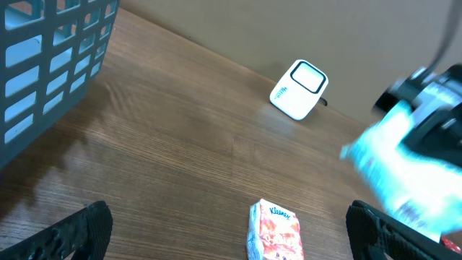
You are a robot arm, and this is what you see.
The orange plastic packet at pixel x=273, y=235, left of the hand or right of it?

right

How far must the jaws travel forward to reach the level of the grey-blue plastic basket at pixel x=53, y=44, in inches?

4.0 in

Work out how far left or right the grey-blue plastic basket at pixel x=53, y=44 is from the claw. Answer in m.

left 0.123 m

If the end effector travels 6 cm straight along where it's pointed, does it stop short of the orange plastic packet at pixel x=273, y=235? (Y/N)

Y

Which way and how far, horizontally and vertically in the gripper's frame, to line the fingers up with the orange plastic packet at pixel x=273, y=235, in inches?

right 1.7 in; down 5.1 in

